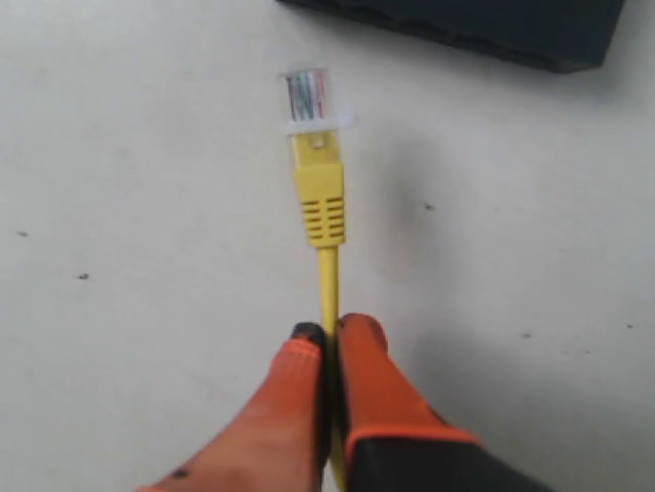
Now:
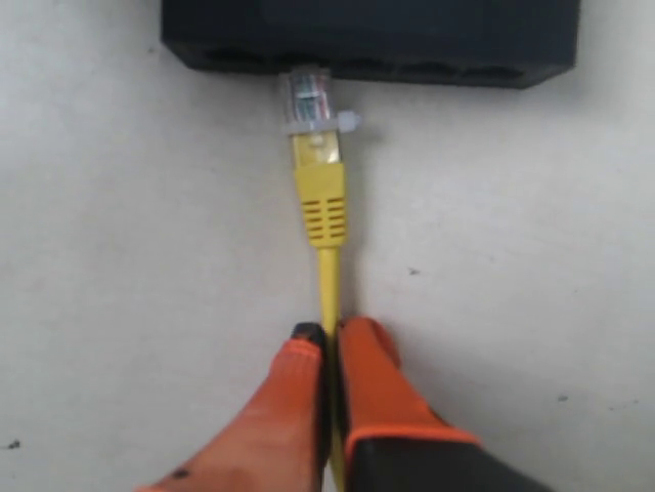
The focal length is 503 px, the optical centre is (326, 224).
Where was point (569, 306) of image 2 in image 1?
[552, 262]
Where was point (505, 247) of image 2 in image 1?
[510, 202]
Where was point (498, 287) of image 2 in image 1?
[496, 234]
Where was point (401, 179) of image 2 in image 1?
[436, 126]
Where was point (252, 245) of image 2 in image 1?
hidden
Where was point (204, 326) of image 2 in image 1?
[248, 215]
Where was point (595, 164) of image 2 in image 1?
[606, 146]
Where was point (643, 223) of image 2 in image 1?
[634, 206]
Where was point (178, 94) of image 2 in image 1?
[262, 14]
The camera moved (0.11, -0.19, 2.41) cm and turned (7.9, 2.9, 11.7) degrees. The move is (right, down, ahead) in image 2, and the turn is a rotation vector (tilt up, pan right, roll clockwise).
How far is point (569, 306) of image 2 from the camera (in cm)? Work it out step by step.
In image 1: (552, 262)
Lens distortion: small
Corrected for the turn = (552, 262) rotated by (-7.9, -2.9, -11.7) degrees = (535, 287)
Shift in x = 535 - 569 = -34 px
Pixels from centre = 535 - 326 = 209 px
Depth = (focal length × move right - pixels from centre × move ahead) / shift = (503 × 0.11 - 209 × 2.41) / (-34) = (55.33 - 503.69) / (-34) = -448.36 / (-34) = 13.2 cm
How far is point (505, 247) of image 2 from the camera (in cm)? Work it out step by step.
In image 1: (510, 202)
Lens distortion: small
Corrected for the turn = (510, 202) rotated by (-7.9, -2.9, -11.7) degrees = (480, 237)
Shift in x = 480 - 505 = -25 px
Pixels from centre = 480 - 326 = 154 px
Depth = (focal length × move right - pixels from centre × move ahead) / shift = (503 × 0.11 - 154 × 2.41) / (-25) = (55.33 - 371.14) / (-25) = -315.81 / (-25) = 12.6 cm
